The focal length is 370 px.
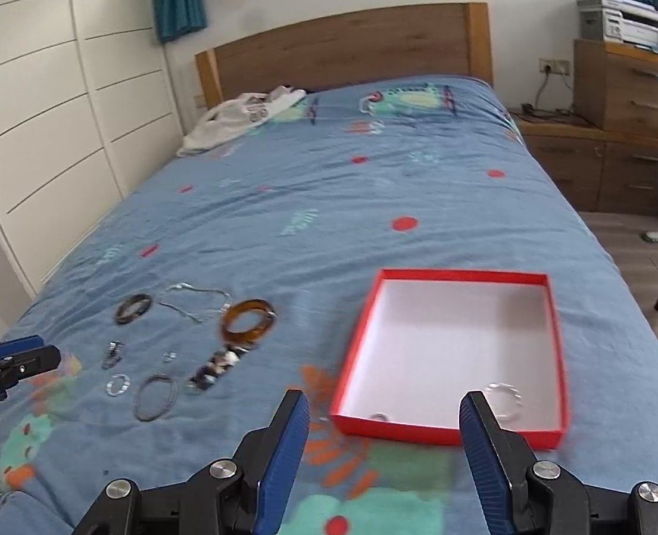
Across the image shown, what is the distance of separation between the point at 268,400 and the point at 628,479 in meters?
0.36

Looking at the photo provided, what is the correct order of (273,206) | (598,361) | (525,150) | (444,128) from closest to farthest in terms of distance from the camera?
1. (598,361)
2. (273,206)
3. (525,150)
4. (444,128)

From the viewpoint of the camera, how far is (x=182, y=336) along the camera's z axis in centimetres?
49.2

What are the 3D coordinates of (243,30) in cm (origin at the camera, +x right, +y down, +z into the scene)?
(-52.4, -133.1, 171.6)

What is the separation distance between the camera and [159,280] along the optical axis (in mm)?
635

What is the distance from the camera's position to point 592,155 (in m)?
1.30

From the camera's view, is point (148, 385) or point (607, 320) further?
point (148, 385)

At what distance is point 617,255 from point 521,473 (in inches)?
61.09

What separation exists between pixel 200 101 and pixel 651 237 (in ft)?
8.34

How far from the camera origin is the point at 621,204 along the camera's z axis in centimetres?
135.5

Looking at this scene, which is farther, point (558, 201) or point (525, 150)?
point (525, 150)

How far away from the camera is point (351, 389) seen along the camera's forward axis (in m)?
0.36

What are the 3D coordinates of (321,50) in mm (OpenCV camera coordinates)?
(-76, -1123, 1667)

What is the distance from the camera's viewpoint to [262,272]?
0.58 m

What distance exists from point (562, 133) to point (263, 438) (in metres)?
1.72

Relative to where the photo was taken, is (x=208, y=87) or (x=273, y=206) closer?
(x=273, y=206)

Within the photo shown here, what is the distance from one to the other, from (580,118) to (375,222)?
60.49 inches

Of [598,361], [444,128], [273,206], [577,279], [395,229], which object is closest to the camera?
[598,361]

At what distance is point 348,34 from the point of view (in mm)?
1591

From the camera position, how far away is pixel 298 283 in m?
0.53

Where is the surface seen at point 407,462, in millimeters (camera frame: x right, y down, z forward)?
(64, 168, 281)

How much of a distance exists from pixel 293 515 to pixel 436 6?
76.60 inches

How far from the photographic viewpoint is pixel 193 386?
1.344 ft
